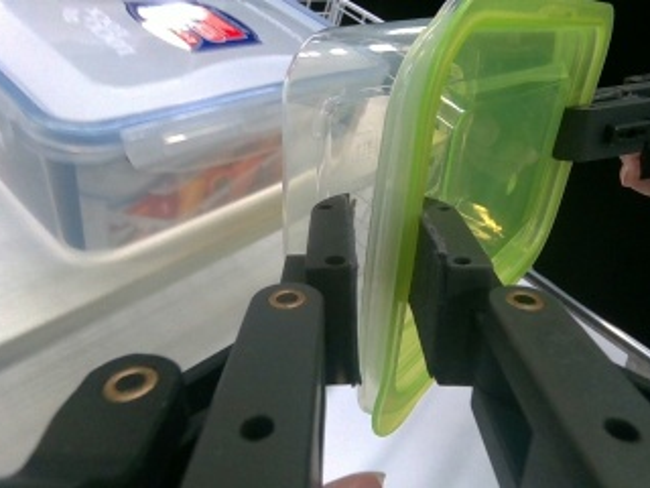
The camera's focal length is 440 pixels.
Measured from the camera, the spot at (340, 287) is 83 millimeters away.
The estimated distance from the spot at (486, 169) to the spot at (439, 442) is 297 millimeters.
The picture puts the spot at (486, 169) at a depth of 185 millimeters.
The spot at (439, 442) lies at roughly 391 millimeters from the camera.
